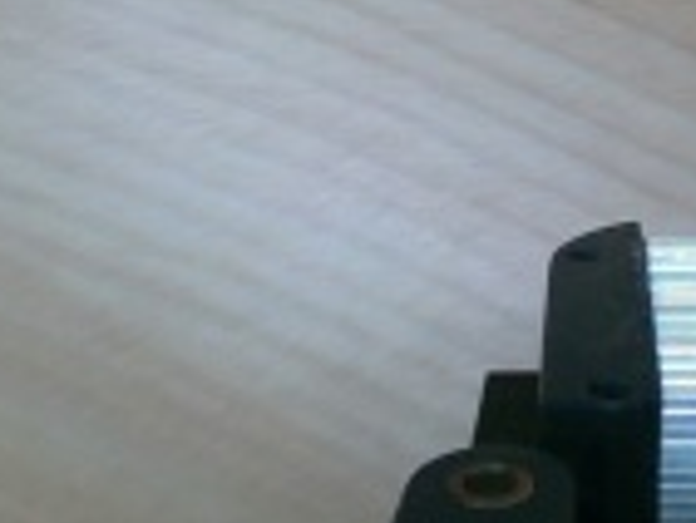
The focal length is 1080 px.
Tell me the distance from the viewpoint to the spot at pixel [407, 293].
~13.2 cm

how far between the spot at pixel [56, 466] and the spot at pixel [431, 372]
~4.4 cm

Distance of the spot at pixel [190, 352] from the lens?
~13.6 cm

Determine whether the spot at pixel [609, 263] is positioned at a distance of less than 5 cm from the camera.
no

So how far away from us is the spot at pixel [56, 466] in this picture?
~13.6 cm

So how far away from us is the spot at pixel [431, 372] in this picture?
~12.9 cm

